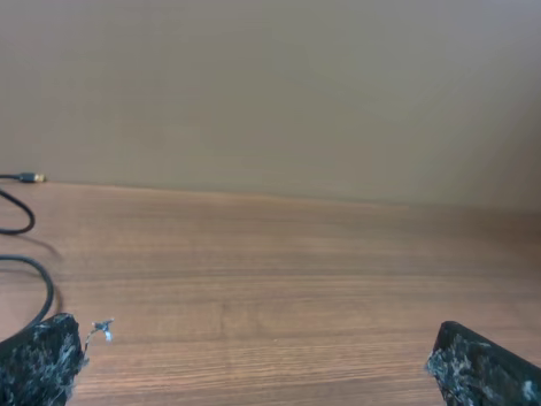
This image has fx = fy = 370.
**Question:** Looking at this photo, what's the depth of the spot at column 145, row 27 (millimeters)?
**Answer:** Approx. 513 mm

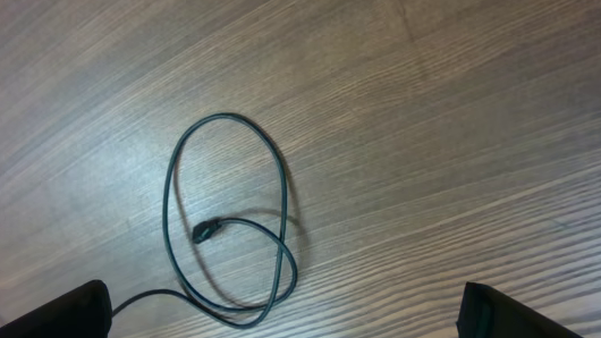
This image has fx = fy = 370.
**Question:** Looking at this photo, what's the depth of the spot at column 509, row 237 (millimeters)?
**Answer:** Approx. 340 mm

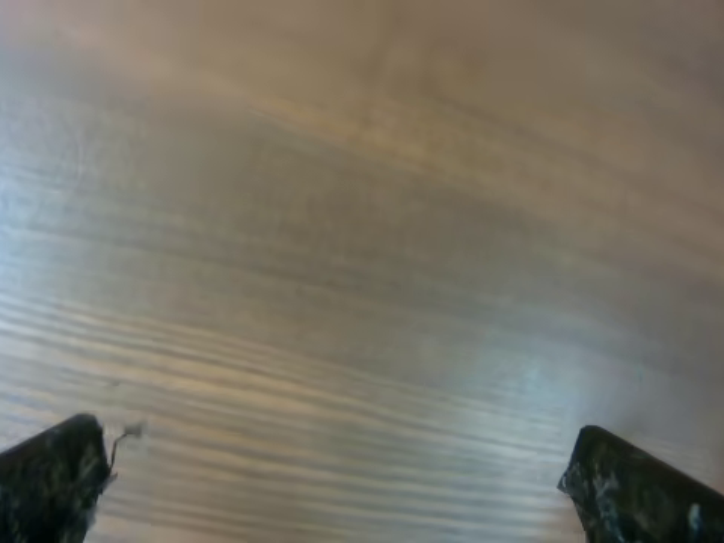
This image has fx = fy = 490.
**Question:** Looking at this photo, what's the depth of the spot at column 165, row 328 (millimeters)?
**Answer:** Approx. 234 mm

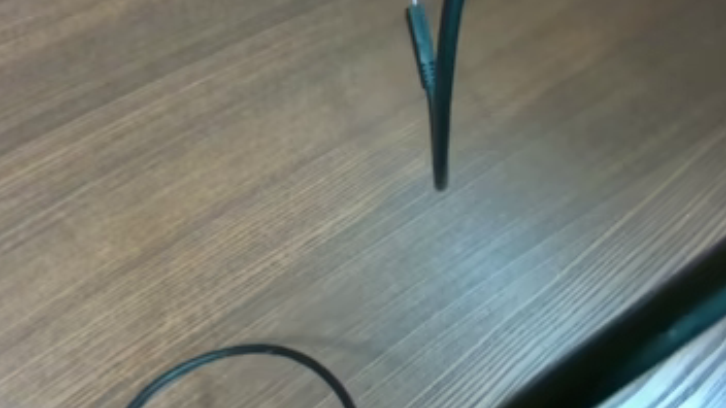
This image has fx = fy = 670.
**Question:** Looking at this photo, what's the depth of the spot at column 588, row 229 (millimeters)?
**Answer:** Approx. 526 mm

